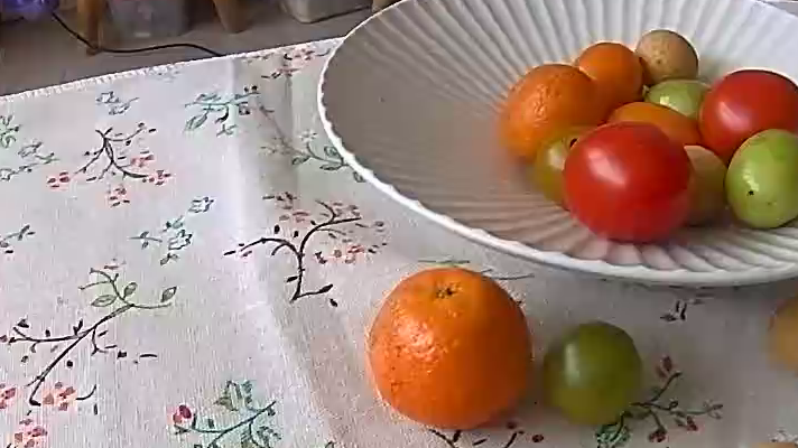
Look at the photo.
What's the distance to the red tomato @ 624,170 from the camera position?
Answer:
216 millimeters
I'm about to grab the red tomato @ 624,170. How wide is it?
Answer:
34 millimeters
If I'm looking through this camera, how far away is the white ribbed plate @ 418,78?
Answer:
299 millimeters
